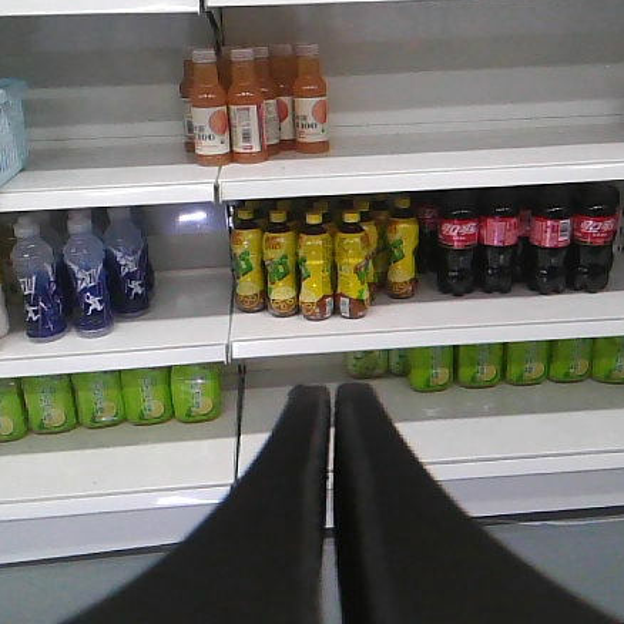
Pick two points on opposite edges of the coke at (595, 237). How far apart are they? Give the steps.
Actual size ~ 7.7 cm
Edge pixels: (573, 235), (613, 239)
Size in pixels = sqrt((613 - 573)**2 + (239 - 235)**2) = 40 px
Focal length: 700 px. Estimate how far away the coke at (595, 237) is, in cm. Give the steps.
Distance from the camera = focal length * actual size / size in pixels = 700 * 7.7 / 40 = 134.8 cm
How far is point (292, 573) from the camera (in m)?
0.066
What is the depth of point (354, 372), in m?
1.590
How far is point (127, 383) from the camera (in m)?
1.428
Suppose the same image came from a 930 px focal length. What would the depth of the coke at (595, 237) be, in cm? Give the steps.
Distance from the camera = focal length * actual size / size in pixels = 930 * 7.7 / 40 = 179.0 cm
